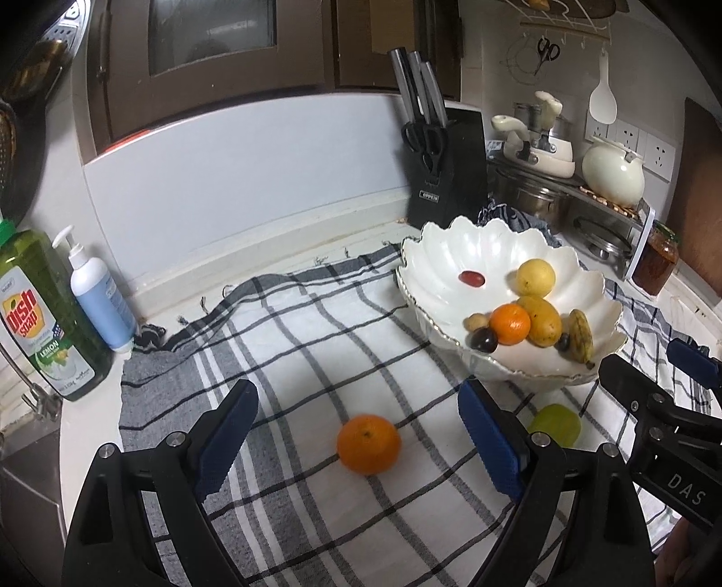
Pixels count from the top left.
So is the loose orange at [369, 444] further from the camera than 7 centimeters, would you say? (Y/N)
Y
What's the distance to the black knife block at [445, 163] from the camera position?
approx. 39.4 centimeters
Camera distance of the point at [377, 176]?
approx. 46.8 centimeters
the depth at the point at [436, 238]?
approx. 35.5 centimeters
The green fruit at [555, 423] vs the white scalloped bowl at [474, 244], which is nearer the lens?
the green fruit
